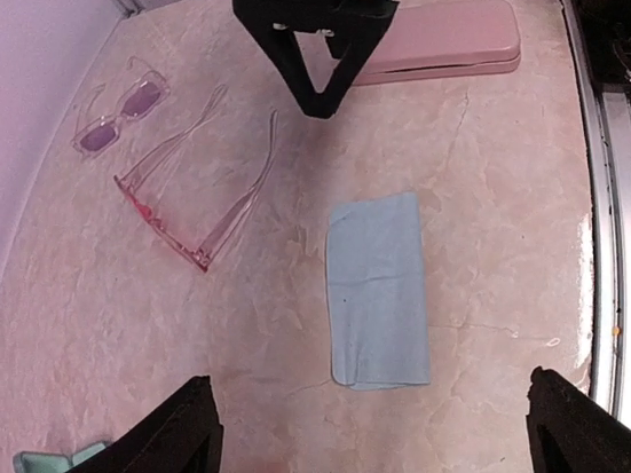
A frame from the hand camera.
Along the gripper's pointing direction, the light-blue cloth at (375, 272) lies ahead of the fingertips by seven inches.
